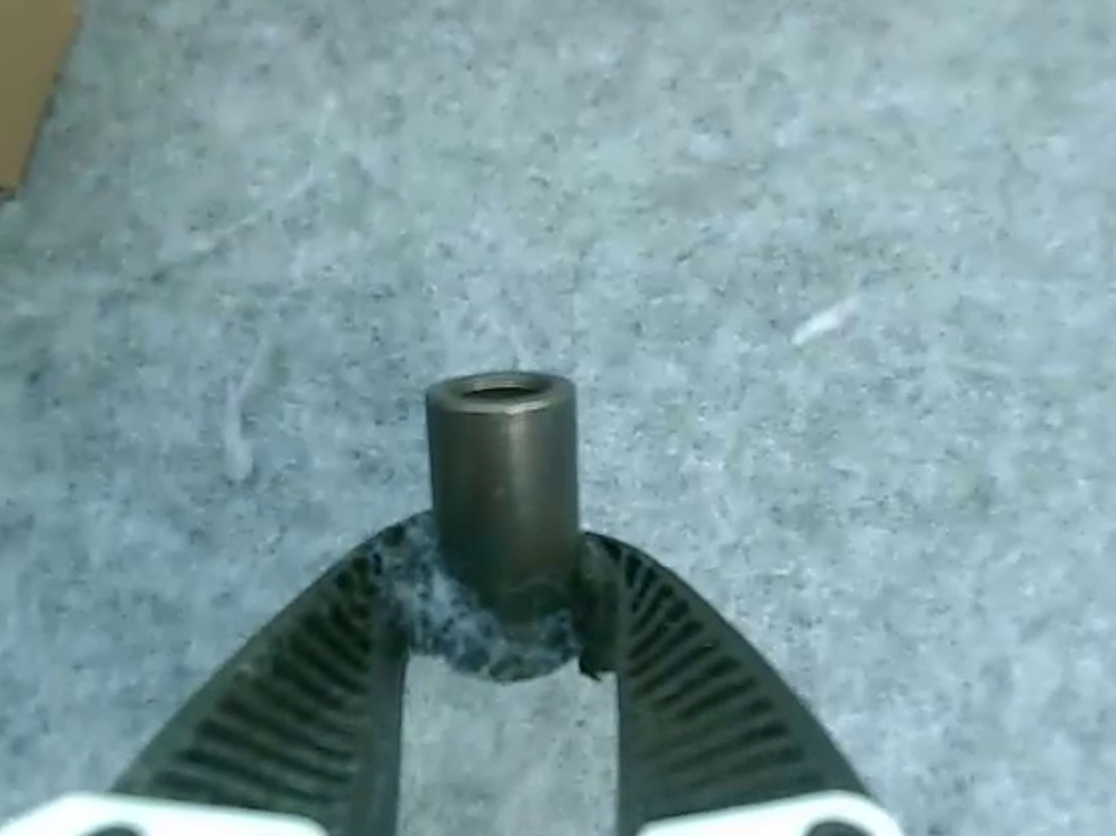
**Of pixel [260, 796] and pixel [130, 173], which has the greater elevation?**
pixel [260, 796]

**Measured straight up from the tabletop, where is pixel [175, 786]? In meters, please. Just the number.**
0.075

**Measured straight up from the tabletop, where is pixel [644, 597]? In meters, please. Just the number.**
0.046

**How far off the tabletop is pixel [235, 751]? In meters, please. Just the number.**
0.071

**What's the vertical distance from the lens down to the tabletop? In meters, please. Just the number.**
0.157

